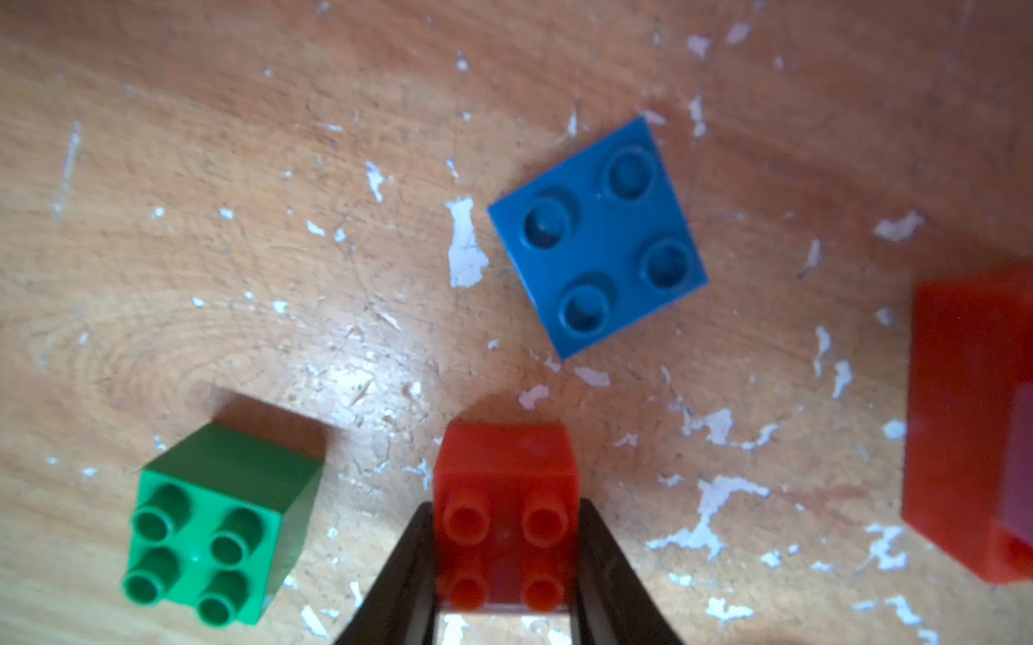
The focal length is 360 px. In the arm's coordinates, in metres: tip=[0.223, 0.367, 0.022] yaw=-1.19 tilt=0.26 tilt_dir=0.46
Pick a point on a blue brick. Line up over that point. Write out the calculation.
Blue brick: at (598, 239)
Where the gripper would land: (508, 521)
Gap right in the image ≈ 0.016 m
Gap up in the image ≈ 0.068 m
Image right, in the arm's axes = (cos(yaw), sin(yaw)) = (cos(-1.19), sin(-1.19)) = (0.372, -0.928)
Image up, in the arm's axes = (-sin(yaw), cos(yaw)) = (0.928, 0.372)
Move = gap right × image right + gap up × image up = 0.016 × (0.372, -0.928) + 0.068 × (0.928, 0.372) = (0.069, 0.010) m
Target = tip + move = (0.223, 0.367) + (0.069, 0.010) = (0.292, 0.377) m
Length of the move = √(0.069² + 0.010²) = 0.070 m
Already lined up (within 0.02 m)? 0.070 ≥ 0.02, so no
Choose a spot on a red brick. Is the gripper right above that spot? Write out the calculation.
Red brick: at (503, 474)
Where the gripper would land: (508, 521)
Gap right in the image ≈ 0.000 m
Gap up in the image ≈ 0.024 m
Image right, in the arm's axes = (cos(yaw), sin(yaw)) = (cos(-1.19), sin(-1.19)) = (0.372, -0.928)
Image up, in the arm's axes = (-sin(yaw), cos(yaw)) = (0.928, 0.372)
Move = gap right × image right + gap up × image up = 0.000 × (0.372, -0.928) + 0.024 × (0.928, 0.372) = (0.022, 0.009) m
Target = tip + move = (0.223, 0.367) + (0.022, 0.009) = (0.245, 0.376) m
Length of the move = √(0.022² + 0.009²) = 0.024 m
Lined up (within 0.02 m)? 0.024 ≥ 0.02, so no
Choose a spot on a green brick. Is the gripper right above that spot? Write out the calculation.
Green brick: at (224, 519)
Where the gripper would land: (508, 521)
Gap right in the image ≈ -0.062 m
Gap up in the image ≈ 0.011 m
Image right, in the arm's axes = (cos(yaw), sin(yaw)) = (cos(-1.19), sin(-1.19)) = (0.372, -0.928)
Image up, in the arm's axes = (-sin(yaw), cos(yaw)) = (0.928, 0.372)
Move = gap right × image right + gap up × image up = -0.062 × (0.372, -0.928) + 0.011 × (0.928, 0.372) = (-0.013, 0.062) m
Target = tip + move = (0.223, 0.367) + (-0.013, 0.062) = (0.210, 0.429) m
Length of the move = √((-0.013)² + 0.062²) = 0.063 m
Lined up (within 0.02 m)? 0.063 ≥ 0.02, so no
